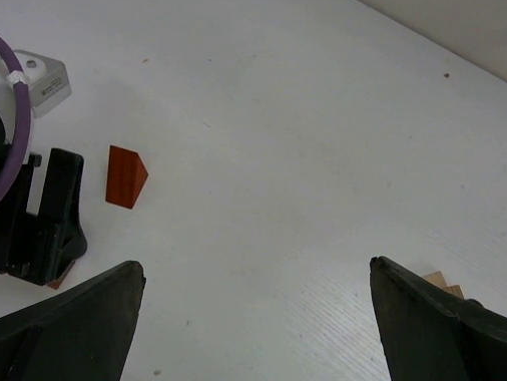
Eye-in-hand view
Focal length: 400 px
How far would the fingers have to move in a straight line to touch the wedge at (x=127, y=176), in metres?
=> ~0.265 m.
